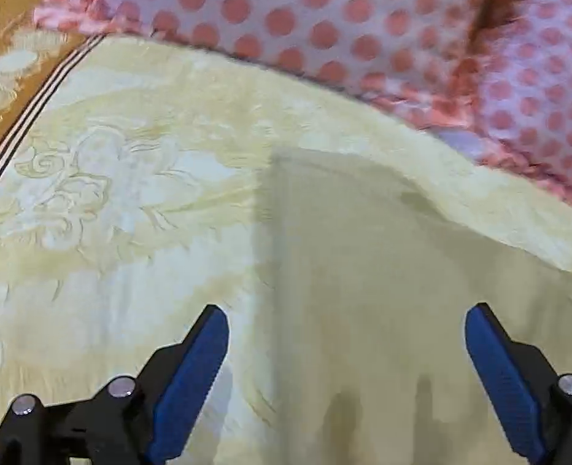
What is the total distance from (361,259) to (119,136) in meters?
0.166

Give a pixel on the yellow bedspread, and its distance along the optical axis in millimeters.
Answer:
[117,206], 184 millimeters

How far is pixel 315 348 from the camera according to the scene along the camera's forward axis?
148mm

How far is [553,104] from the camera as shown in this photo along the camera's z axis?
382 millimetres

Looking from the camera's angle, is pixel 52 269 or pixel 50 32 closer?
pixel 52 269

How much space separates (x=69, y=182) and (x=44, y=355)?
0.322 feet

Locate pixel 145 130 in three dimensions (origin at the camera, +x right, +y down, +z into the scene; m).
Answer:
(-0.094, -0.065, 0.230)

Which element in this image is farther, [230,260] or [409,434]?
[230,260]

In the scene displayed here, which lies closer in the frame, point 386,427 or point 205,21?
point 386,427

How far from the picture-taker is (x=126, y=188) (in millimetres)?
194

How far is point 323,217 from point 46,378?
15.2 cm

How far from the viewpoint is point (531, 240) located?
31.7cm

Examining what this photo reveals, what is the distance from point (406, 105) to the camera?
37.6 cm

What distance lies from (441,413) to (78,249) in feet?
0.586

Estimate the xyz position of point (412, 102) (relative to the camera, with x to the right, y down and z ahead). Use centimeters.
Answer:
(13.6, -14.4, 37.9)

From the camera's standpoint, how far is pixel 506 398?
0.074m

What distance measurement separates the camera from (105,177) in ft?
0.637

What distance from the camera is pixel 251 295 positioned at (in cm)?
17.6
